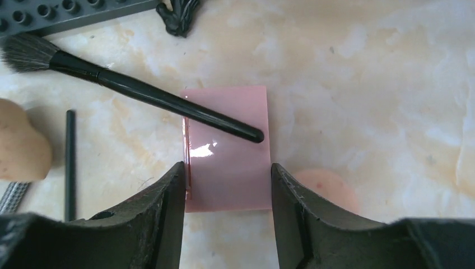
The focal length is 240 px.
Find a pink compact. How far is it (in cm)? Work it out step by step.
Location: (226, 161)
Edges: (224, 88), (229, 210)
Size in pixels = sqrt((229 - 224)**2 + (210 - 88)**2) = 122 px
Physical size ~ 7.5 cm
Distance = focal length * physical size / size in pixels = 240 * 7.5 / 122 = 14.8 cm
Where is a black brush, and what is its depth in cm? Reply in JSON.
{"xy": [32, 54], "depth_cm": 15.6}
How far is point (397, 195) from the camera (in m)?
0.16
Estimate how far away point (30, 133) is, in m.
0.15
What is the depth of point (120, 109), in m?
0.16
